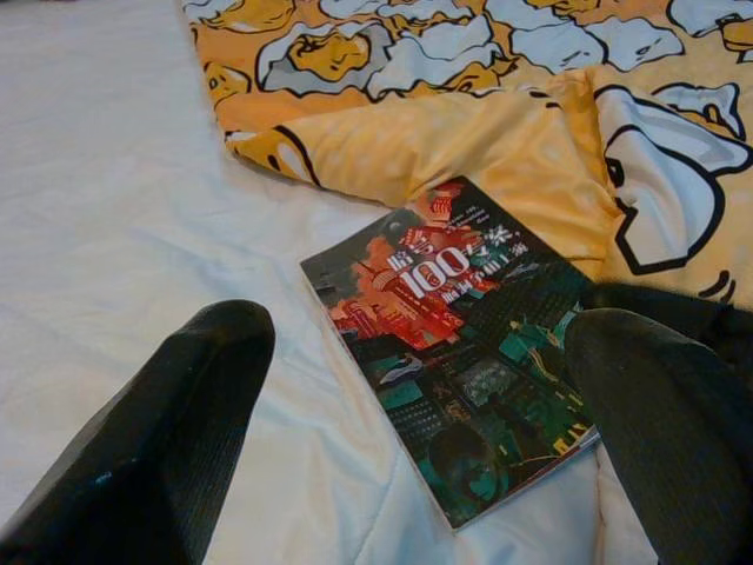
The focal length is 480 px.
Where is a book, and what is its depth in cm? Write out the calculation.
Pixel: (451, 305)
Edge pixels: (375, 397), (584, 276)
Apparent size = √((584 - 375)² + (397 - 276)²) = 241 px
True size ≈ 15.2 cm
Depth = focal length · true size / apparent size = 480 · 15.2 / 241 = 30.3 cm
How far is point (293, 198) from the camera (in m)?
0.41
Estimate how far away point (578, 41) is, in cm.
56.6
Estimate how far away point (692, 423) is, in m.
0.06
